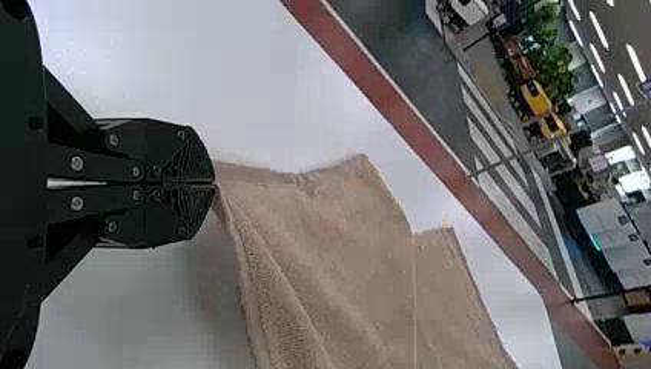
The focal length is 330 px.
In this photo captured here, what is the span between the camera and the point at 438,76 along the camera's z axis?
4480 millimetres

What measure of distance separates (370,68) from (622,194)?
5785mm

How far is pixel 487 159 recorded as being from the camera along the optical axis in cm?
446.9

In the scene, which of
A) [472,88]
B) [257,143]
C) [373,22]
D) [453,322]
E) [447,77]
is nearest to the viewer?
[257,143]

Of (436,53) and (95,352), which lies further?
(436,53)

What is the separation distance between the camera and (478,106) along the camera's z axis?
17.902 ft

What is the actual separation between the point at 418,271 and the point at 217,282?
0.298 meters

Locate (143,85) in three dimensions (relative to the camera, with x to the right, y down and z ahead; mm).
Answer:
(-146, -78, 265)

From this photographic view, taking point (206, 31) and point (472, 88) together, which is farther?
point (472, 88)

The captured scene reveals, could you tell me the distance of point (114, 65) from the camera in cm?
25.3

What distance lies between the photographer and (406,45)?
3994 millimetres

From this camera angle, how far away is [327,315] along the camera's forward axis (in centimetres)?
30.2

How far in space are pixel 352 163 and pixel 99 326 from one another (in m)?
0.322

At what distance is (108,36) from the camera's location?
0.260 m

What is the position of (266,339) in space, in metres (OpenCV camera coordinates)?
(-0.044, 0.115, 0.245)

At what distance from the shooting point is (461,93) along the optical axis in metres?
5.065

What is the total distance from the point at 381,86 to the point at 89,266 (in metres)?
2.918

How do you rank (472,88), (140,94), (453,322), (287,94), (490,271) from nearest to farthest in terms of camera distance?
(140,94) < (287,94) < (453,322) < (490,271) < (472,88)

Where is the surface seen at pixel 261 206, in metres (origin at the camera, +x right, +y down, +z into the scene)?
(-0.057, 0.021, 0.297)

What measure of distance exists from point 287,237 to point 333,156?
14.8 centimetres

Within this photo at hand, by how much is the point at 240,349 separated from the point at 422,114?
3.413 m

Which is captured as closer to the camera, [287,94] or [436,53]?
[287,94]

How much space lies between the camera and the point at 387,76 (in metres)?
3.106
